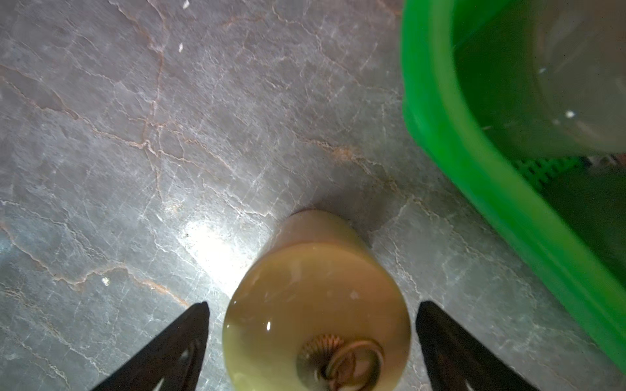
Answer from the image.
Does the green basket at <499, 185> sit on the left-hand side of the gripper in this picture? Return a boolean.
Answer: false
